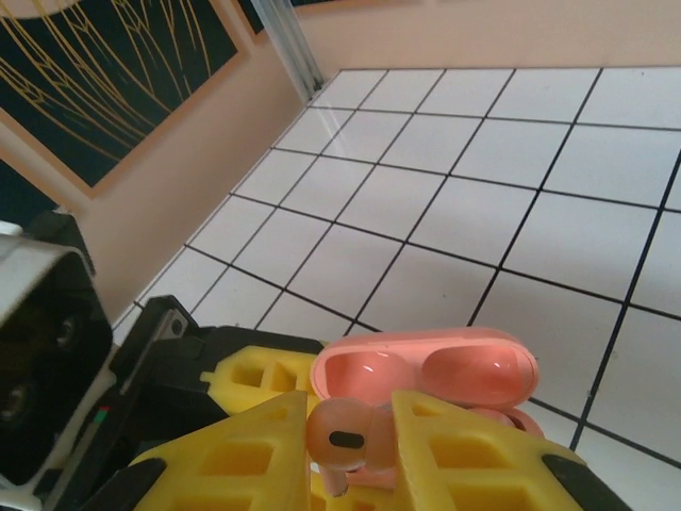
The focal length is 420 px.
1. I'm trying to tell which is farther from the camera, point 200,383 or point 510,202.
Checking point 200,383 against point 510,202, the farther from the camera turns out to be point 510,202.
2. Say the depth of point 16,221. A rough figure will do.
As far as I can tell, point 16,221 is 498mm from the camera.
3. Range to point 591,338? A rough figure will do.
Seen from the camera, point 591,338 lies at a depth of 313mm.
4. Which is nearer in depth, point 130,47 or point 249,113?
Comparing point 130,47 with point 249,113, the nearer to the camera is point 130,47.
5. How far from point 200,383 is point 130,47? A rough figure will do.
The actual distance between point 130,47 and point 200,383 is close to 572mm.
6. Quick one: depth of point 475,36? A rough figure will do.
In camera coordinates, point 475,36 has a depth of 543mm.
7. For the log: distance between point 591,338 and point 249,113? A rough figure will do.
The vector from point 591,338 to point 249,113 has a length of 600mm.
